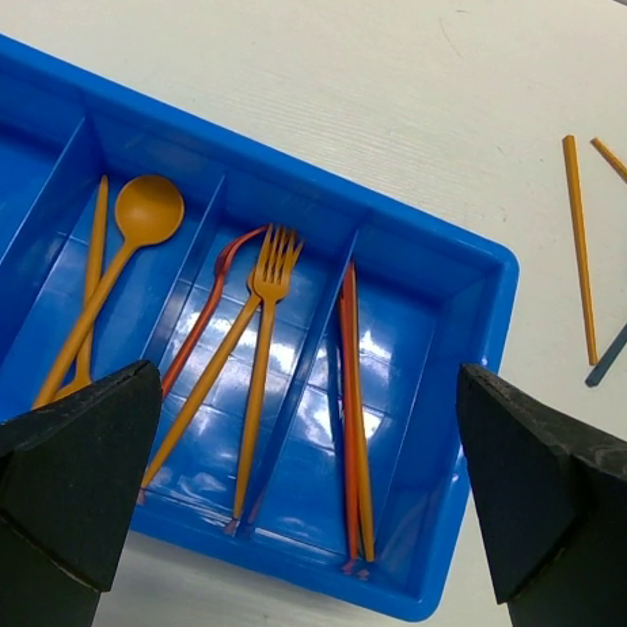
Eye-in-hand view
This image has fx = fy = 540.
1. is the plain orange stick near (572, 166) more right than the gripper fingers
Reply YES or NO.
YES
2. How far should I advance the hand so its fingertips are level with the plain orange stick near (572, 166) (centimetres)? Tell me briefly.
Around 28.3 cm forward.
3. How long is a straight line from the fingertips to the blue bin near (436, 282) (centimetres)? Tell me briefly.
About 20.8 cm from the blue bin near (436, 282).
